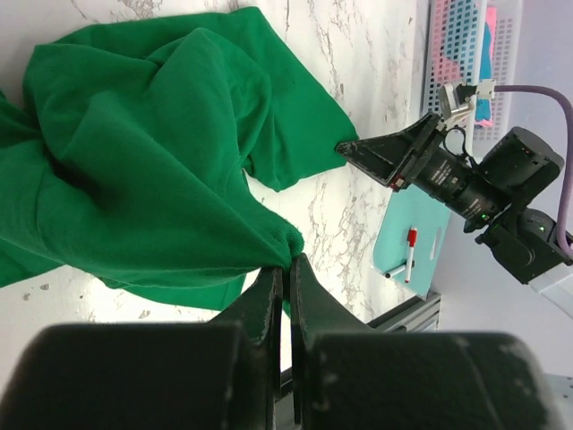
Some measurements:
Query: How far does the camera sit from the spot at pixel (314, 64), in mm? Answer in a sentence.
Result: Looking through the camera, the spot at pixel (314, 64) is about 433 mm away.
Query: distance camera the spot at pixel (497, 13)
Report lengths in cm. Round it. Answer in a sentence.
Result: The range from the camera to the spot at pixel (497, 13) is 72 cm.
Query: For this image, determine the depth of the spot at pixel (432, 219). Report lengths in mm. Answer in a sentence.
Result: The spot at pixel (432, 219) sits 769 mm from the camera.
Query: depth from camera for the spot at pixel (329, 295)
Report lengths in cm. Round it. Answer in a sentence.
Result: The depth of the spot at pixel (329, 295) is 10 cm.
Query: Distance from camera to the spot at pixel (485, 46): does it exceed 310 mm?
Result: yes
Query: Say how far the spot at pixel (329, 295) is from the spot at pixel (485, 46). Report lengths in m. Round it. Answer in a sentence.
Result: A straight line from the spot at pixel (329, 295) to the spot at pixel (485, 46) would be 0.80 m long.
